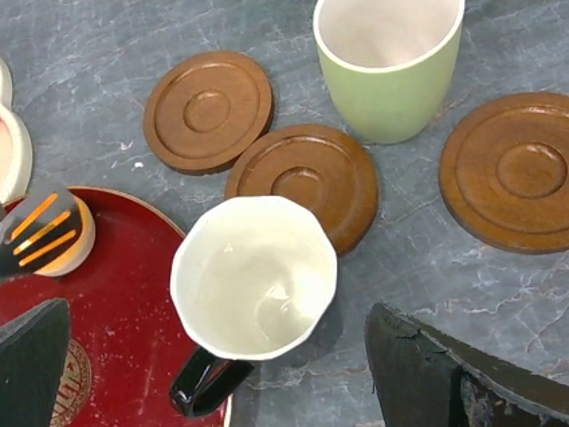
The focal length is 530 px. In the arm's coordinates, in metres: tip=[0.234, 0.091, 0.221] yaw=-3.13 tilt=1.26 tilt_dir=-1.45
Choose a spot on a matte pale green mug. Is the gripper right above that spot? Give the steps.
Matte pale green mug: pixel (389, 14)
Where the gripper would land: (321, 388)
Error right in the picture ≈ 0.072 m
Error up in the picture ≈ 0.222 m
Picture right, in the arm's axes = (cos(yaw), sin(yaw)) = (cos(-3.13), sin(-3.13)) = (-1.000, -0.012)
Picture up, in the arm's axes = (-sin(yaw), cos(yaw)) = (0.012, -1.000)
Move = error right * picture right + error up * picture up = 0.072 * (-1.000, -0.012) + 0.222 * (0.012, -1.000) = (-0.069, -0.223) m
Goal = tip + move = (0.234, 0.091) + (-0.069, -0.223) = (0.165, -0.132) m
Distance to move = sqrt((-0.069)^2 + (-0.223)^2) = 0.233 m
Lined up (within 0.02 m)? 0.233 >= 0.02, so no
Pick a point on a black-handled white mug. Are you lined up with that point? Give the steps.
Black-handled white mug: pixel (255, 266)
Where the gripper would land: (321, 388)
Error right in the picture ≈ -0.014 m
Error up in the picture ≈ 0.051 m
Picture right, in the arm's axes = (cos(yaw), sin(yaw)) = (cos(-3.13), sin(-3.13)) = (-1.000, -0.012)
Picture up, in the arm's axes = (-sin(yaw), cos(yaw)) = (0.012, -1.000)
Move = error right * picture right + error up * picture up = -0.014 * (-1.000, -0.012) + 0.051 * (0.012, -1.000) = (0.015, -0.051) m
Goal = tip + move = (0.234, 0.091) + (0.015, -0.051) = (0.249, 0.040) m
Distance to move = sqrt(0.015^2 + (-0.051)^2) = 0.053 m
Lined up (within 0.02 m)? 0.053 >= 0.02, so no
